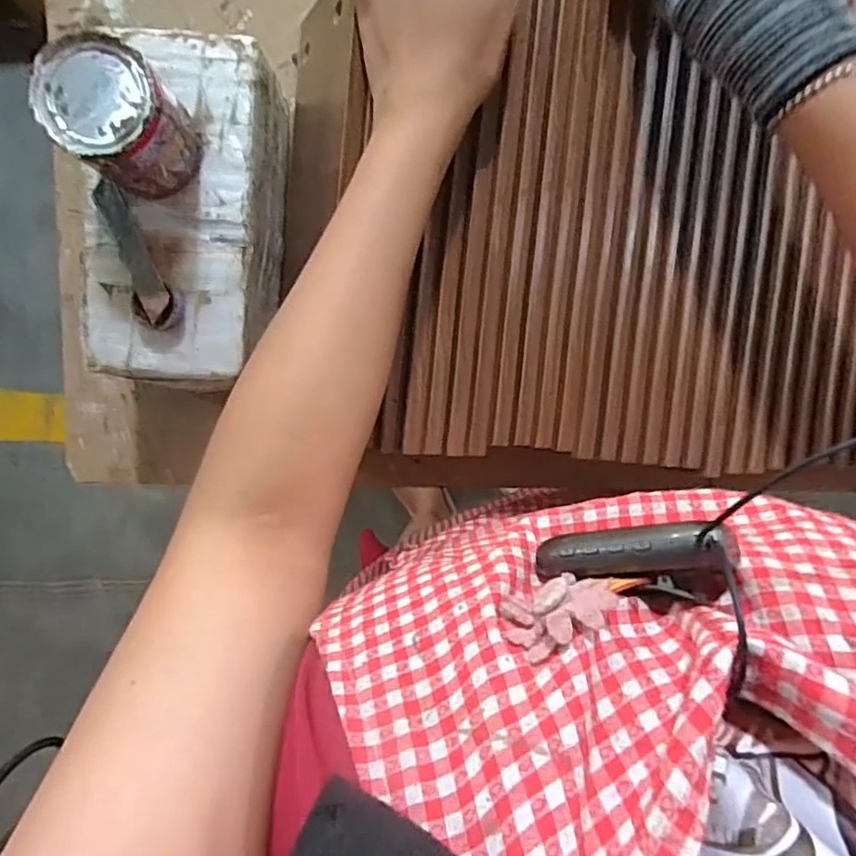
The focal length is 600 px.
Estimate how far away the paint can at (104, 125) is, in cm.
35.2
